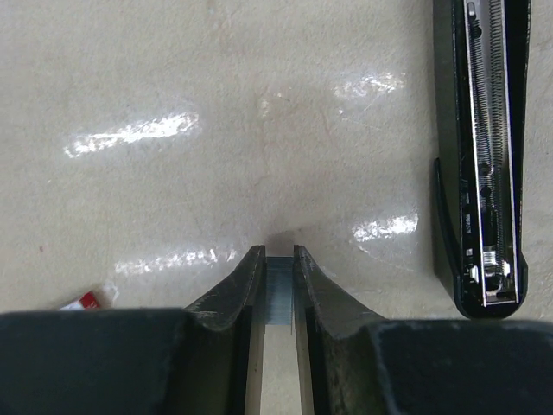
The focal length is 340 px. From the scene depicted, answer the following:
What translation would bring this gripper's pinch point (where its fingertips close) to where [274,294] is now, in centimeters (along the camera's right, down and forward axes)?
(-0.3, 1.8, 0.1)

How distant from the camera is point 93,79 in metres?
0.14

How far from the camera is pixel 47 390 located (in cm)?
3.0

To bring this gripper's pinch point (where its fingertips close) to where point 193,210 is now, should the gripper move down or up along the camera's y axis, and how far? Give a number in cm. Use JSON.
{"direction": "up", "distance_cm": 1.9}

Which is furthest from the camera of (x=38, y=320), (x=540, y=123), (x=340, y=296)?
(x=540, y=123)

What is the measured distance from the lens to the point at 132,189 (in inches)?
6.08

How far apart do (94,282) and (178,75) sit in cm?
10.8

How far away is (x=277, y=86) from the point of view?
0.14 metres

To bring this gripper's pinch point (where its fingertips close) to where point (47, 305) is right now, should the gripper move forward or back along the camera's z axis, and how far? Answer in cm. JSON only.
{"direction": "forward", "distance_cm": 2.3}

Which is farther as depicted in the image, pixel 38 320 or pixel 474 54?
pixel 474 54

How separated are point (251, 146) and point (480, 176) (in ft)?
0.29

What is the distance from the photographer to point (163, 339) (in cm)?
3.3

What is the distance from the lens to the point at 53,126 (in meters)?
0.15

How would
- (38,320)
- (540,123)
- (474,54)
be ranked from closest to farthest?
(38,320)
(474,54)
(540,123)

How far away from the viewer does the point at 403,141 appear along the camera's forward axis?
144mm

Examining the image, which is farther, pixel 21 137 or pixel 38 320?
pixel 21 137

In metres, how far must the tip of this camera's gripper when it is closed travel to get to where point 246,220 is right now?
0.02

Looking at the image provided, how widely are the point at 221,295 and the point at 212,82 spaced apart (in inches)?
3.64

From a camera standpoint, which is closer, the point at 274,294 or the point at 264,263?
the point at 264,263

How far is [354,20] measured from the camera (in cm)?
13.2

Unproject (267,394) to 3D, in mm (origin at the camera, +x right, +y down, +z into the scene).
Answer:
(-9, 97, 181)

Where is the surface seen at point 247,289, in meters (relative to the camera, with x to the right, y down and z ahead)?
(-0.010, 0.021, 0.094)

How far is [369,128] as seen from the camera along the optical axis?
0.469 feet

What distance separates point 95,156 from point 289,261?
0.323 ft

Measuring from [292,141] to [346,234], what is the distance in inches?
1.91

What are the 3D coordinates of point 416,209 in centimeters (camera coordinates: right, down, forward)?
(5.9, -0.1, 15.1)
